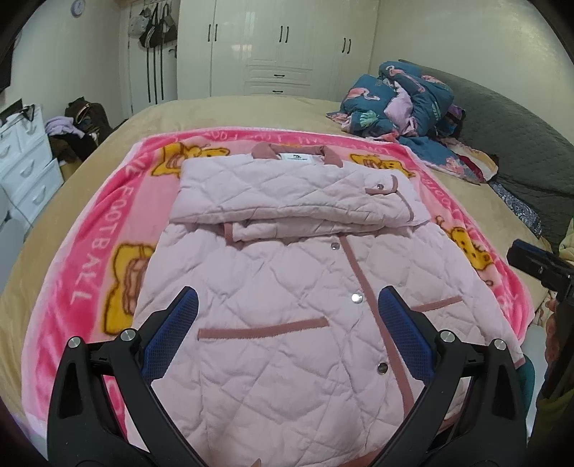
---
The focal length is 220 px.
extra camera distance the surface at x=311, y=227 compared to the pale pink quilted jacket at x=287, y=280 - 2.5 in
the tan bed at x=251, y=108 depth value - 43.9 in
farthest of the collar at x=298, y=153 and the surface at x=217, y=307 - the collar at x=298, y=153
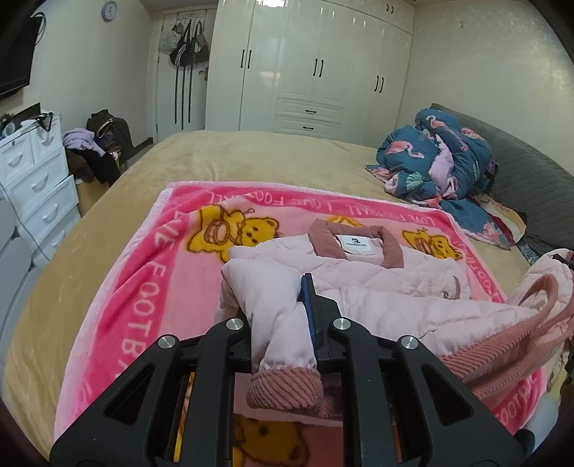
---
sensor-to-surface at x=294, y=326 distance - 3.1 in
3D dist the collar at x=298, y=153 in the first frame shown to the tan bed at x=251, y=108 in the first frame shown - 29.3 in
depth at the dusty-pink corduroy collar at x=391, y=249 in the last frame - 19.1 in
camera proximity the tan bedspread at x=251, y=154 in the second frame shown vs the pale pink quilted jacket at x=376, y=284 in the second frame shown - the pale pink quilted jacket
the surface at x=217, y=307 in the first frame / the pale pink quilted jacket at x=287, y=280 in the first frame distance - 3.7 in
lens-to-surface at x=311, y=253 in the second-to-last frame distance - 12.6 in
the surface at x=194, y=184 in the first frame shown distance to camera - 14.0 in
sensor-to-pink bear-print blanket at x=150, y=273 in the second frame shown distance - 14.0 in
